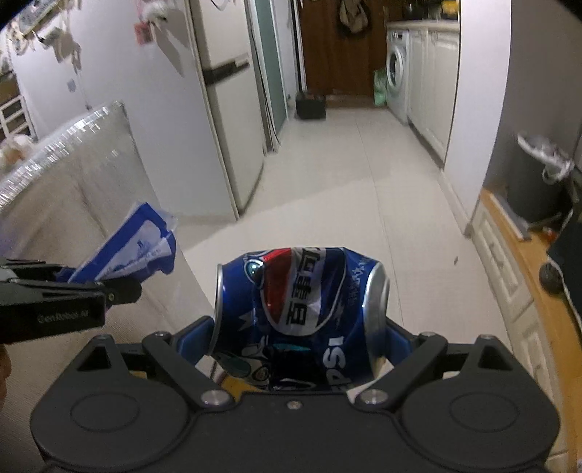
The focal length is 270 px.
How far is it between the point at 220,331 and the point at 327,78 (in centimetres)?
300.4

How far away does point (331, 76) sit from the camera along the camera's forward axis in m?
2.415

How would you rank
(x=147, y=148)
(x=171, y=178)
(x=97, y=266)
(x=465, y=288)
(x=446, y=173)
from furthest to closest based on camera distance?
(x=446, y=173) > (x=171, y=178) > (x=147, y=148) > (x=465, y=288) > (x=97, y=266)

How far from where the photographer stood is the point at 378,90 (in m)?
2.329

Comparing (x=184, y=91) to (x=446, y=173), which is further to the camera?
(x=446, y=173)

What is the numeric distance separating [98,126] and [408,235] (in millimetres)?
1121

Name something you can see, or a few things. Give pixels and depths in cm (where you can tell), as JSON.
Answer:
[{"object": "wooden ledge", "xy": [517, 247], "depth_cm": 66.8}, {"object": "dark bin", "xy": [535, 182]}, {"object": "fridge", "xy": [222, 109], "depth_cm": 93.5}, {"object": "foil-covered panel", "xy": [73, 175], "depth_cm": 26.6}, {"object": "dented blue Pepsi can", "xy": [302, 302], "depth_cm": 11.2}]

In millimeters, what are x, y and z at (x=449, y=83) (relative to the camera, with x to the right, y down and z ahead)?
(793, -886, 1046)

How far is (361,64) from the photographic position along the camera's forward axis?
2.283 meters

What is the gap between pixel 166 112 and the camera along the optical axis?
2.864 ft

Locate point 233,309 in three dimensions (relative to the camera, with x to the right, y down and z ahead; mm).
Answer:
(-28, 24, 113)

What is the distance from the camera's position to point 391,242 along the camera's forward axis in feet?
3.524

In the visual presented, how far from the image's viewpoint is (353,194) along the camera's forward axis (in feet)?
4.352

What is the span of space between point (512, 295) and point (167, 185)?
147.3 cm

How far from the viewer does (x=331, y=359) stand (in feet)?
0.348

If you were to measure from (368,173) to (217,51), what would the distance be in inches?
40.35

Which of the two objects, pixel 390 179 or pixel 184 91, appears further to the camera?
pixel 390 179

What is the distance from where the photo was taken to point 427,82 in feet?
4.368
